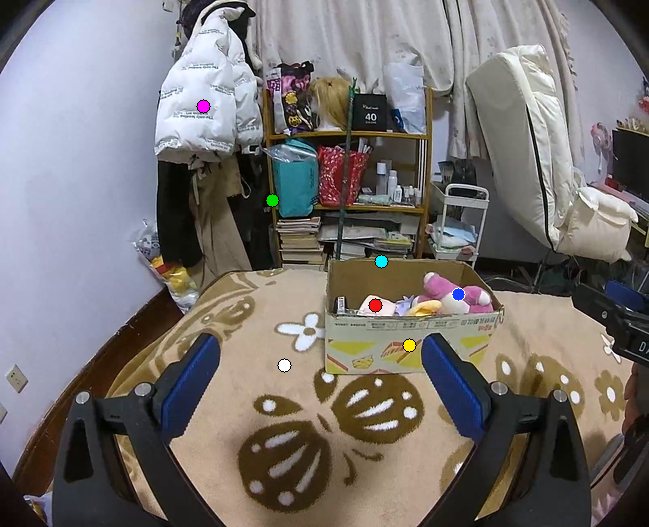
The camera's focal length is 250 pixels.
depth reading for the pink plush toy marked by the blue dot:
29.8 centimeters
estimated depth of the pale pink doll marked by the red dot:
37.7 centimeters
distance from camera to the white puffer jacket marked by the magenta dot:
62.1 centimeters
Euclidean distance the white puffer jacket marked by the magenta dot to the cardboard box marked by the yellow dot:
85.3 centimeters
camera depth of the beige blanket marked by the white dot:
34.6 centimeters
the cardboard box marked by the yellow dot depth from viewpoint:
29.4 centimeters
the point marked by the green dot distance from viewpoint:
107.2 centimeters
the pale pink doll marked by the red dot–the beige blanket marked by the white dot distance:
16.5 centimeters
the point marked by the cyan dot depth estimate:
40.2 centimeters
